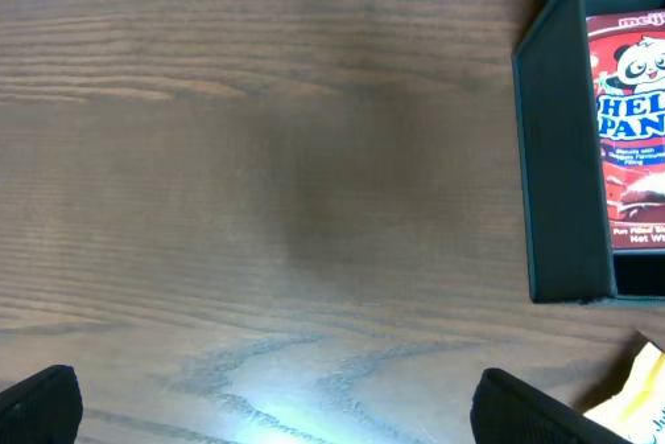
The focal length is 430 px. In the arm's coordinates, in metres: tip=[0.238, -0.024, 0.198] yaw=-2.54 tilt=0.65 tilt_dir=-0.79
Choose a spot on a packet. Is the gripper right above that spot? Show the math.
Packet: at (645, 414)
Going straight down, the gripper lands at: (309, 341)
Gap right in the picture ≈ 0.197 m
Gap up in the picture ≈ -0.037 m
Picture right, in the arm's axes = (cos(yaw), sin(yaw)) = (cos(-2.54), sin(-2.54)) = (-0.824, -0.566)
Picture up, in the arm's axes = (-sin(yaw), cos(yaw)) = (0.566, -0.824)
Move = gap right · picture right + gap up · picture up = 0.197 · (-0.824, -0.566) + (-0.037) · (0.566, -0.824) = (-0.183, -0.081) m
Goal = tip + move = (0.238, -0.024) + (-0.183, -0.081) = (0.055, -0.105) m
Distance to move = √((-0.183)² + (-0.081)²) = 0.200 m
Lined up (within 0.02 m)? 0.200 ≥ 0.02, so no
